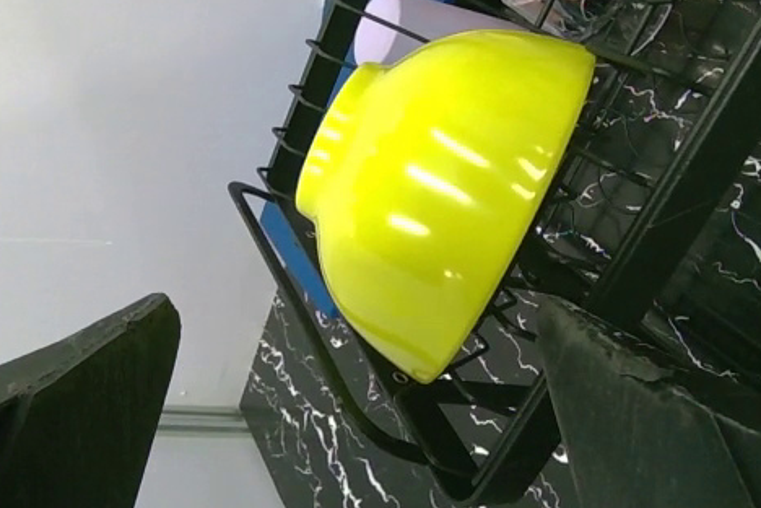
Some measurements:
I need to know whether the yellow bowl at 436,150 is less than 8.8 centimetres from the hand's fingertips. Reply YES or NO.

YES

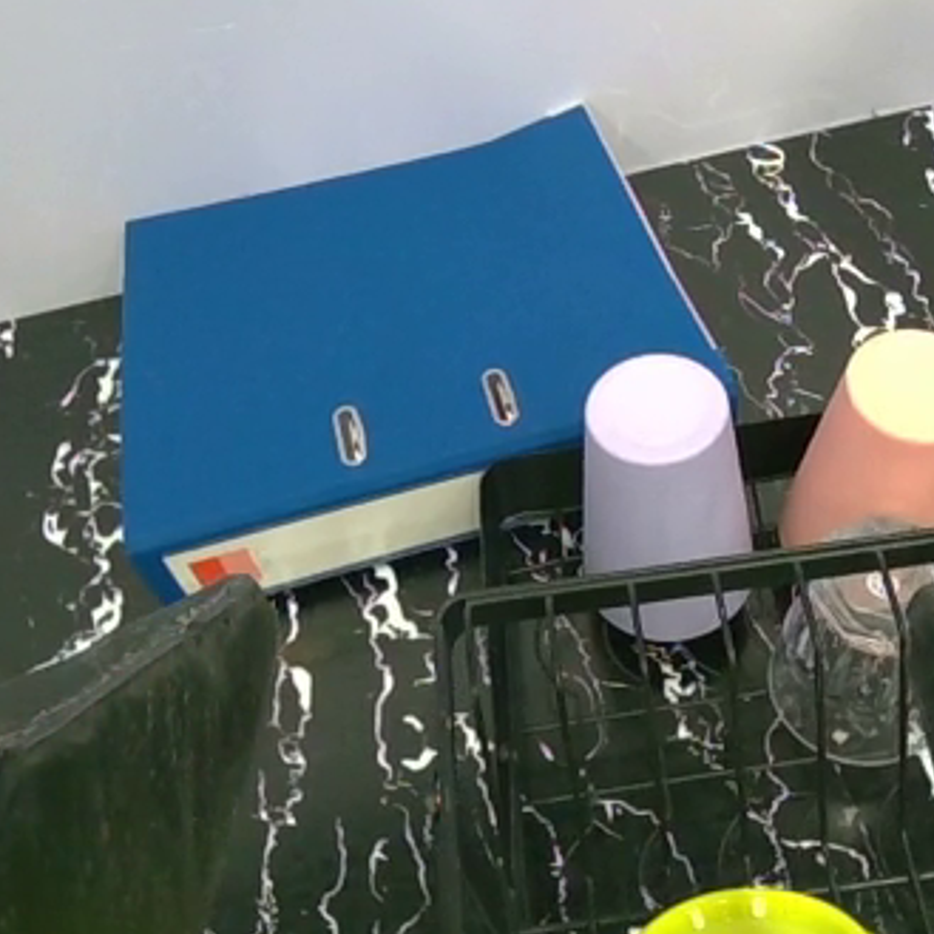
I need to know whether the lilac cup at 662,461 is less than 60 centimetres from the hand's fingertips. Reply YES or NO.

YES

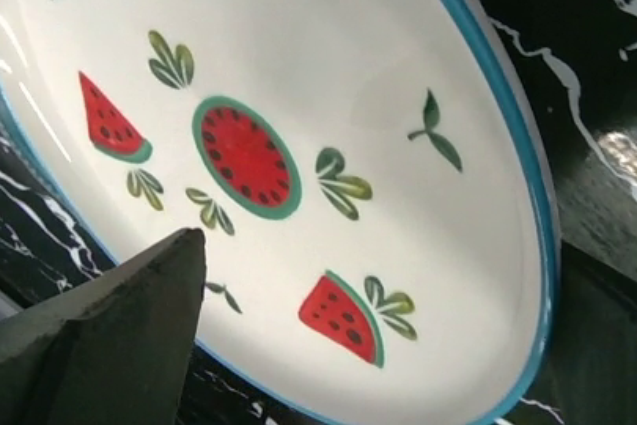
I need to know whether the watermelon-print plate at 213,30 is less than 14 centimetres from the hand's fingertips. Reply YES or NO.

YES

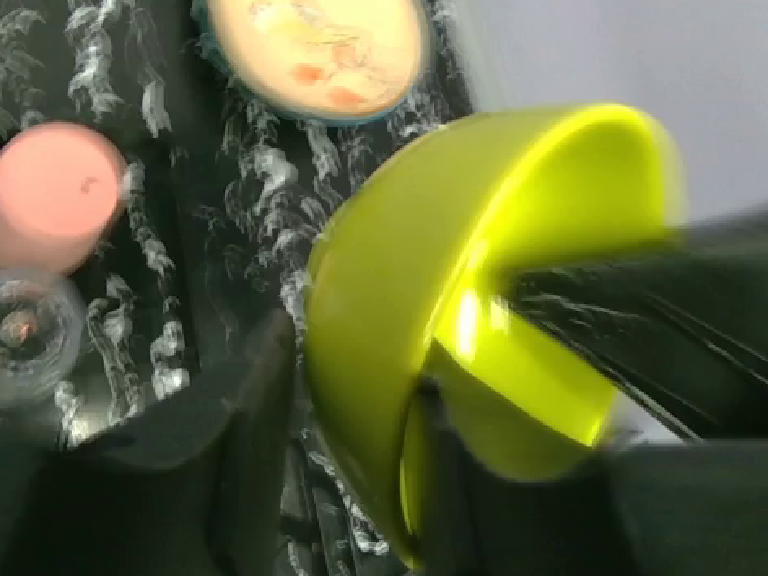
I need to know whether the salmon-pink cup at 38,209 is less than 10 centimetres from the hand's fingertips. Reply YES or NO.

NO

